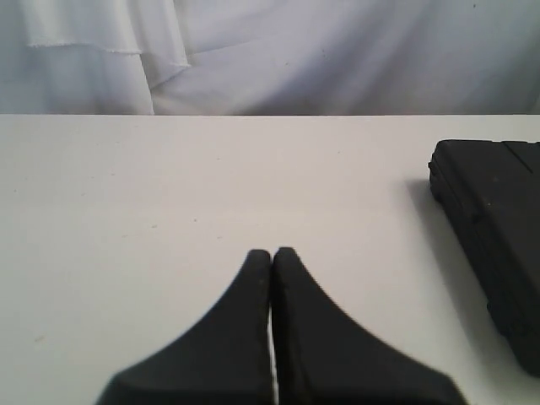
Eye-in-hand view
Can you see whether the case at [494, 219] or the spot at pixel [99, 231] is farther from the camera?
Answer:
The spot at pixel [99, 231].
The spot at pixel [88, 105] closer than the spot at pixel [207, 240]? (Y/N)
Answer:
N.
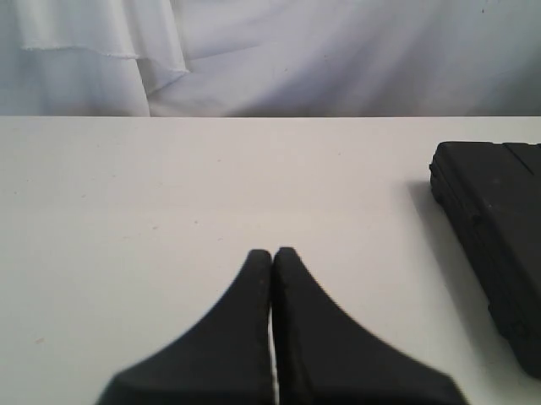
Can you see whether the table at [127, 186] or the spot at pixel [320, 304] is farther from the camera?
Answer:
The table at [127, 186].
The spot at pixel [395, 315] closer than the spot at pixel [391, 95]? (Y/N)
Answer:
Y.
